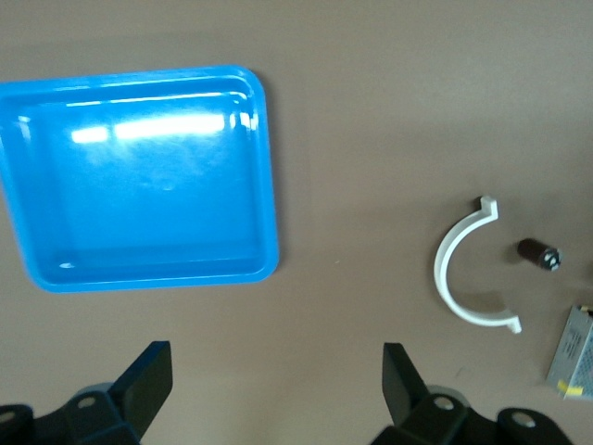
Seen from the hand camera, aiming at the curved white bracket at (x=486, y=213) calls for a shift up.
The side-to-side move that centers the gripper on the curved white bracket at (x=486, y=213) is twenty-five centimetres right.
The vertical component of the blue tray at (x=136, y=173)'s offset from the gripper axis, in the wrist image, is ten centimetres up.
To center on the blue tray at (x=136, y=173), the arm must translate left.
